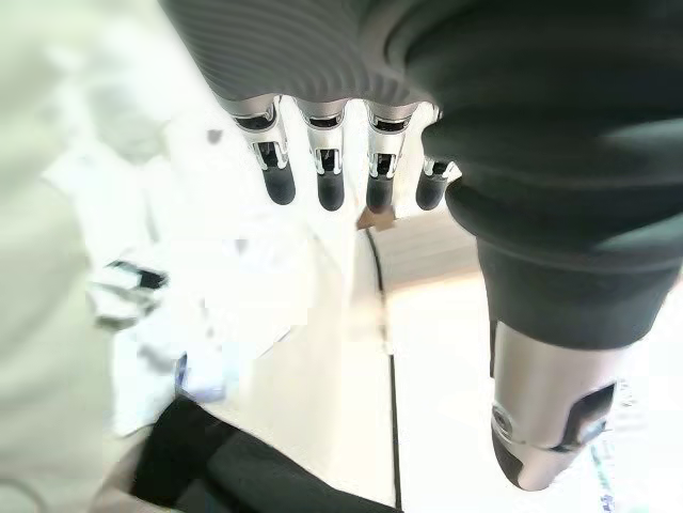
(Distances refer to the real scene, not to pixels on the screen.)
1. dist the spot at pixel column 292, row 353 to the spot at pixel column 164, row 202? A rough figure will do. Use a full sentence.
Going straight from the spot at pixel column 292, row 353 to the spot at pixel column 164, row 202 covers 331 mm.
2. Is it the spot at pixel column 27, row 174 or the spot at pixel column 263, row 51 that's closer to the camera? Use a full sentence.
In the comparison between the spot at pixel column 27, row 174 and the spot at pixel column 263, row 51, the closer to the camera is the spot at pixel column 263, row 51.
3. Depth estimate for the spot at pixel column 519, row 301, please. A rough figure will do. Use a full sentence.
From the look of it, the spot at pixel column 519, row 301 is 62 mm from the camera.
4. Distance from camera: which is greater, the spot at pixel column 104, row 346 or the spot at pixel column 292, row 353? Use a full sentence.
Of the two, the spot at pixel column 104, row 346 and the spot at pixel column 292, row 353, the farther is the spot at pixel column 292, row 353.
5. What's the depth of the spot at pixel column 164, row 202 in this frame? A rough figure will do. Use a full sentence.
Measured from the camera, the spot at pixel column 164, row 202 is 375 mm away.
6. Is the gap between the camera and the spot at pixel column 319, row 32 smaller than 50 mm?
No
